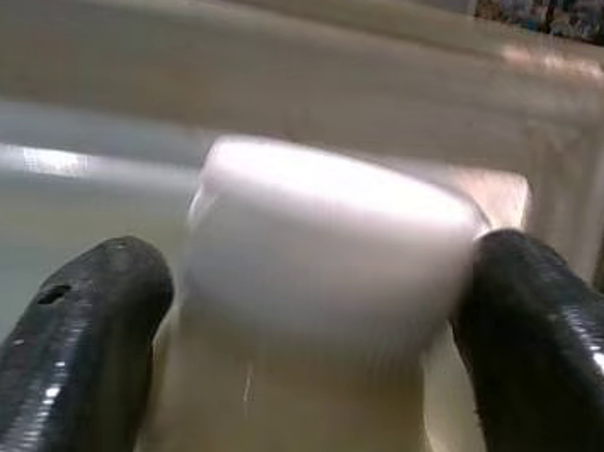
Depth of the white-capped pale bottle near (x=322, y=339) from the viewer? Answer in centimeters. Roughly is fine. Digits only. 9
What's the distance from my viewpoint to the surface at (x=467, y=271)? Answer in centimeters. Roughly is fine. Digits only. 9
Between the surface at (x=65, y=427) and the surface at (x=193, y=245), which is at greater depth? surface at (x=193, y=245)
If you measured straight from the white-capped pale bottle near (x=322, y=339) to the surface at (x=467, y=271) with a ruler, what would you get? Answer in centimeters. Roughly is fine. Digits only. 2
Is the distance from the camera to the surface at (x=586, y=374) smaller than the distance from the camera to the surface at (x=291, y=318)? Return a boolean. true
